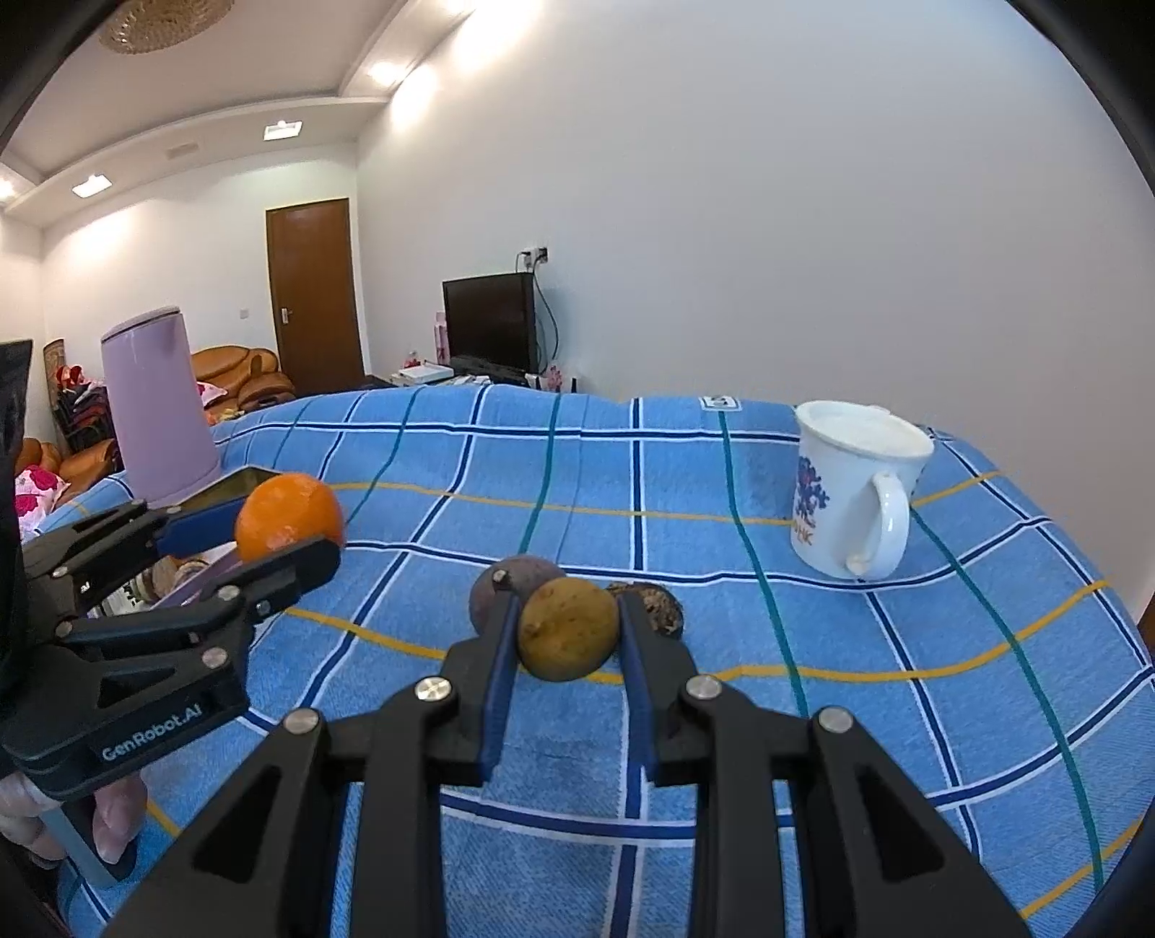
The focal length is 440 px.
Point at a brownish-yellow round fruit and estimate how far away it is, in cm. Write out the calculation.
Pixel: (567, 630)
Edge pixels: (568, 577), (568, 680)
Size in the image = 680 − 577 = 103 px
Real size ≈ 2.6 cm
Distance from the camera = focal length × real size / size in the image = 440 × 2.6 / 103 = 11.1 cm
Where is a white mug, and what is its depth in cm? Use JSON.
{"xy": [860, 457], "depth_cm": 20.7}
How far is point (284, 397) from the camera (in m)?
2.92
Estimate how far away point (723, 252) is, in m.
1.14
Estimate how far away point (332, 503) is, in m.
0.15
